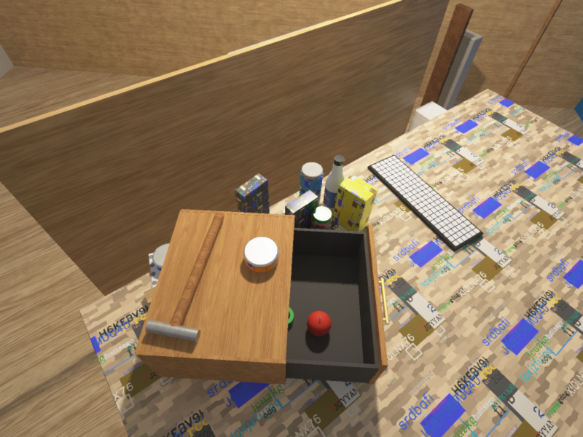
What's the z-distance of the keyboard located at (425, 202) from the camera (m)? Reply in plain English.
Its depth is about 1.205 m.
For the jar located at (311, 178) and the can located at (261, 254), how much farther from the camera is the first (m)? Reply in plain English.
0.292 m, approximately.
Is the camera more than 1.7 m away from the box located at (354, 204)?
No
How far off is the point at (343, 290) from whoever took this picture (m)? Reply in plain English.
Roughly 1.002 m from the viewpoint.
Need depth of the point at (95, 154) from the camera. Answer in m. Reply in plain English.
I'd say 1.081 m.
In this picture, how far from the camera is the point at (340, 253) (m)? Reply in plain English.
Maybe 1.053 m.
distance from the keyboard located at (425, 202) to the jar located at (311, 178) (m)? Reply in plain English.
I get 0.410 m.
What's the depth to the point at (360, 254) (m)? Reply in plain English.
1.002 m.
